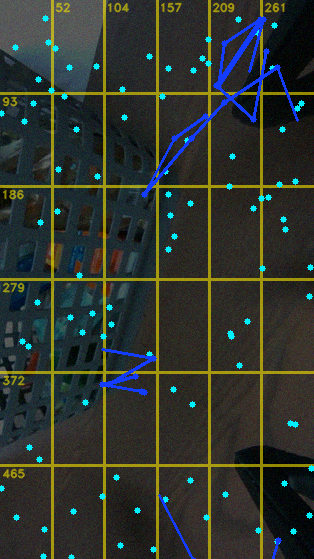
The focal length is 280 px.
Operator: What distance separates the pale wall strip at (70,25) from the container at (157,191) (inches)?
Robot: 15.8 inches
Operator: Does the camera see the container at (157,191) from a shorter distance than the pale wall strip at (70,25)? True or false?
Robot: true
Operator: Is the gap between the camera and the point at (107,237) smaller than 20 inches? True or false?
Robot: true
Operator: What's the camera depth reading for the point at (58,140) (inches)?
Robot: 8.3 inches
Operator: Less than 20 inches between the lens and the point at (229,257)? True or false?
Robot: true
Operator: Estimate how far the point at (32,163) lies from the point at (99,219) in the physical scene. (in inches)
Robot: 3.0 inches
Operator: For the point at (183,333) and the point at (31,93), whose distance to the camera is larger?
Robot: the point at (183,333)
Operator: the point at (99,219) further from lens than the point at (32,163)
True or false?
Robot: true
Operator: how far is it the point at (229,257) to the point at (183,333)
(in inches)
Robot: 3.9 inches
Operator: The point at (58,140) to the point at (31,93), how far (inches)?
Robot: 1.3 inches
